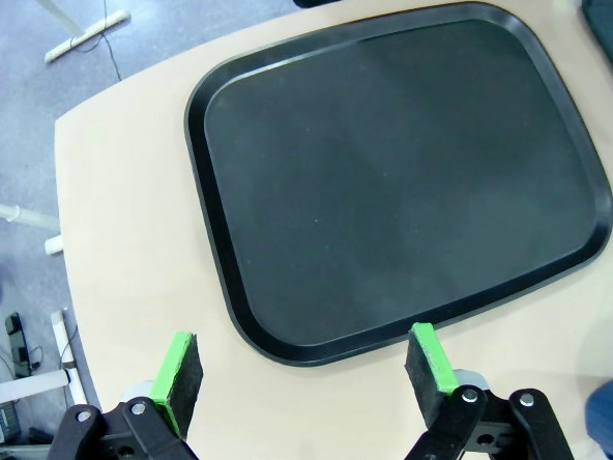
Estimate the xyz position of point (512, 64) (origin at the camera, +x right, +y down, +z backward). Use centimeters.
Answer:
(19.4, -15.6, -29.3)

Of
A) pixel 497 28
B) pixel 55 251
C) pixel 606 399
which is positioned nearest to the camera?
pixel 606 399

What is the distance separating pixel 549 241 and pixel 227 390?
0.290 meters

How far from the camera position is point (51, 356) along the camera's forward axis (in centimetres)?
119.8

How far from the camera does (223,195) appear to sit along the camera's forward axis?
0.976 feet

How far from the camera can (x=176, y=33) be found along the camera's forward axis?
4.507 ft

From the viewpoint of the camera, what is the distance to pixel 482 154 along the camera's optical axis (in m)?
0.283

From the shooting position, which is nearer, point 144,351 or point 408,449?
point 408,449

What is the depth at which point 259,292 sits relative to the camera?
283 millimetres

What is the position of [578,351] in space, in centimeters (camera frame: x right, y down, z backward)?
(23.5, 10.4, -25.1)

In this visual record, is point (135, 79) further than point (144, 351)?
Yes

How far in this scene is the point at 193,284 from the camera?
29.4cm

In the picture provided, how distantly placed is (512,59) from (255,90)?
24.4 centimetres

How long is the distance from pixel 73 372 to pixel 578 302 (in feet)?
4.946

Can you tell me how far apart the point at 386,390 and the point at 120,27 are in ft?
5.993

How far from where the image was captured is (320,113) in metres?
0.301

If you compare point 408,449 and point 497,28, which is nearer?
point 408,449

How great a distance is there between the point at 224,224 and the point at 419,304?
0.536 ft

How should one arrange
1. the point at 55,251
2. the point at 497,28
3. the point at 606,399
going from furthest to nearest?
1. the point at 55,251
2. the point at 497,28
3. the point at 606,399

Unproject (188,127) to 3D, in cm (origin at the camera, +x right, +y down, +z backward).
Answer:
(-9.9, -8.6, -29.8)

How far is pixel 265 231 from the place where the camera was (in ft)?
0.950

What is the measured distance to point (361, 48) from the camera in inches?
12.08

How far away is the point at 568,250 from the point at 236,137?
29.9cm
